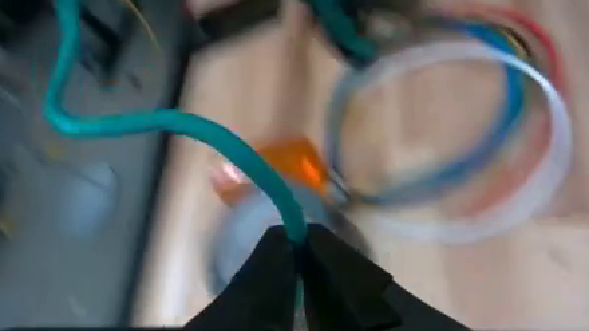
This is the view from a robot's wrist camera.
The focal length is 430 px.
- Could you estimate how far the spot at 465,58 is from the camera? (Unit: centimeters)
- 38.9 cm, roughly.
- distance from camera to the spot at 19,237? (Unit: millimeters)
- Estimated at 2615 mm.
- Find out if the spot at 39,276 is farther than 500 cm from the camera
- no
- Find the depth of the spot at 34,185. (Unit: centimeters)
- Looks like 284.9 cm.
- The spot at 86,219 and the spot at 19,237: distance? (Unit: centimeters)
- Just about 76.9 cm.
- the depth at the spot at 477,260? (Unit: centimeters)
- The camera is 30.5 cm from the spot at 477,260.
